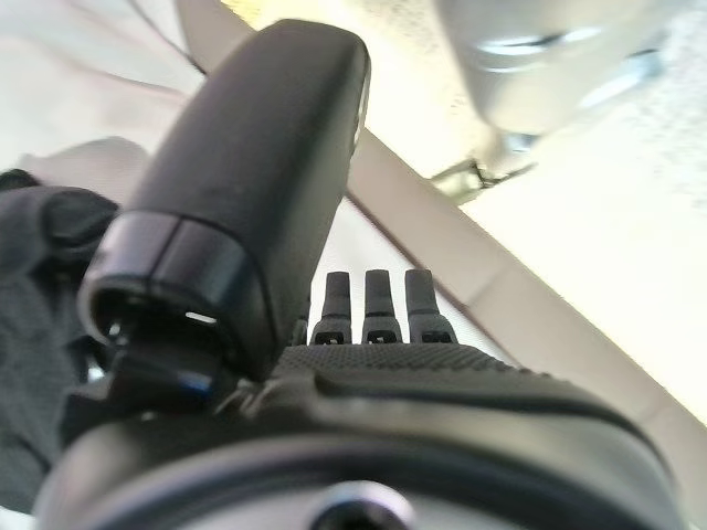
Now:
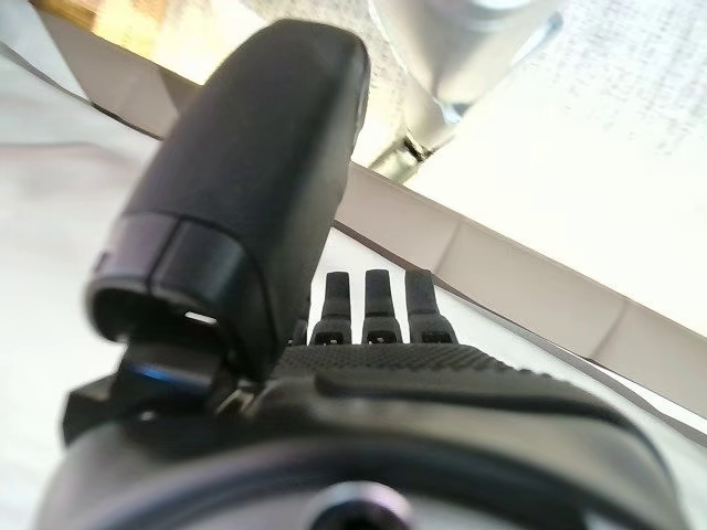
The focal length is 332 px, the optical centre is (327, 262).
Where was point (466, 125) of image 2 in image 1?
[547, 164]
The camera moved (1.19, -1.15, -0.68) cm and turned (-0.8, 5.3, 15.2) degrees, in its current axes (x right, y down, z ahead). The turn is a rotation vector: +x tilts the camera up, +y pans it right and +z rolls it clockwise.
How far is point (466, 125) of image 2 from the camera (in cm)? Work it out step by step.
Same point in image 1: (547, 164)
Lens distortion: small
Corrected for the turn = (547, 164) rotated by (0.8, -5.3, -15.2) degrees = (475, 116)
Disparity in x = 475 - 466 = 9 px, too small to triangulate
Estimated depth ≈ 60.3 cm
